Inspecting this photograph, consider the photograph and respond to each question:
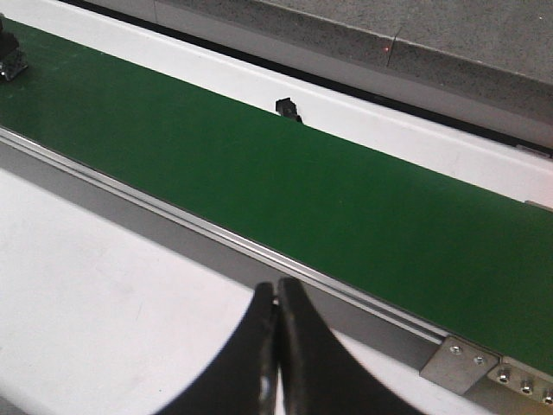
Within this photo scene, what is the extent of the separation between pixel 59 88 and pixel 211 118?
0.162m

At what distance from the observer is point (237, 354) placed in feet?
0.255

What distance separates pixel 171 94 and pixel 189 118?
0.045m

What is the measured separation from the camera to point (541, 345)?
10.90 inches

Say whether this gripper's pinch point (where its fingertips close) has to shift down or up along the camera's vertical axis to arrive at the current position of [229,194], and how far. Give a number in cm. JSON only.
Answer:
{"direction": "up", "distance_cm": 3.4}

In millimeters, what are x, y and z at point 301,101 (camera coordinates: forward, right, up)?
(559, 37, 126)

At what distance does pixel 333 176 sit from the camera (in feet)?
1.217

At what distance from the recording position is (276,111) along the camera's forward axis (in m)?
0.538

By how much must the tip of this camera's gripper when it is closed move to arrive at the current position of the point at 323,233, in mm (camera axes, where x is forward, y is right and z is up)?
(213, 36, 4)

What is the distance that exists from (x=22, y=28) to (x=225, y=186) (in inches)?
14.16

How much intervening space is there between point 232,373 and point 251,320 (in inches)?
0.74

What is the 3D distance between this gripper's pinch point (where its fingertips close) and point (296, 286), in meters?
0.015

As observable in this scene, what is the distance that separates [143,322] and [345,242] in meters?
0.174

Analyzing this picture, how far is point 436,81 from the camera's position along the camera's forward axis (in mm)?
497

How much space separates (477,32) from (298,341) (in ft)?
1.742

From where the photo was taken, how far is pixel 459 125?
1.747 ft

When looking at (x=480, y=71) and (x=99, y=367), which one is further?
(x=480, y=71)

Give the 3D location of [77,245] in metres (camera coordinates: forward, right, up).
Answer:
(0.392, -0.180, -0.044)

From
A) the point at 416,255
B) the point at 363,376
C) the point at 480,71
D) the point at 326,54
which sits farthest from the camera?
the point at 326,54

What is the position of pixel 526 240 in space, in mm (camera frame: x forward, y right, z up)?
(335, 197, -34)

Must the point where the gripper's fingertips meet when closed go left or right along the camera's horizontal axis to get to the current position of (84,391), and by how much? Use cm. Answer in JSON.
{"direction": "left", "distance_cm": 13.9}

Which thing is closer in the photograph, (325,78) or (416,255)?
(416,255)

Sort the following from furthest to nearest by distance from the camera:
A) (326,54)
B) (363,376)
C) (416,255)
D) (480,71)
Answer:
(326,54), (480,71), (416,255), (363,376)

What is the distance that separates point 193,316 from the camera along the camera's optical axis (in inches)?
13.81

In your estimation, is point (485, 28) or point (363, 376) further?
point (485, 28)

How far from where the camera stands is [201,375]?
71 millimetres

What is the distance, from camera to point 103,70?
46.2 centimetres
